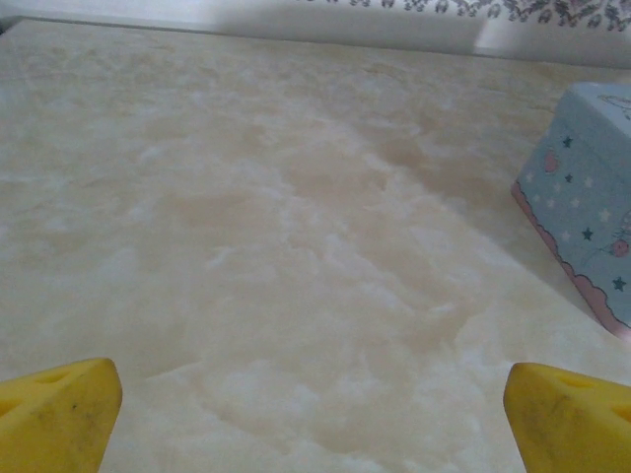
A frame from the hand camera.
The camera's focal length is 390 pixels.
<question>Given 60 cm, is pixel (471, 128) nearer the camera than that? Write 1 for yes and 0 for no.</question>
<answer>1</answer>
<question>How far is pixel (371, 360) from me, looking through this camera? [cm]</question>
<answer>approx. 17.4 cm</answer>
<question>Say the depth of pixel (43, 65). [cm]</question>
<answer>approx. 33.0 cm</answer>
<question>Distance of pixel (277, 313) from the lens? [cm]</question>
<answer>approx. 18.6 cm</answer>
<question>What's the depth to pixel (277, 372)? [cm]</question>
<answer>approx. 16.6 cm</answer>
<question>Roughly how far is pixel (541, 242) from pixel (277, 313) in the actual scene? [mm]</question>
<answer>approx. 170 mm</answer>
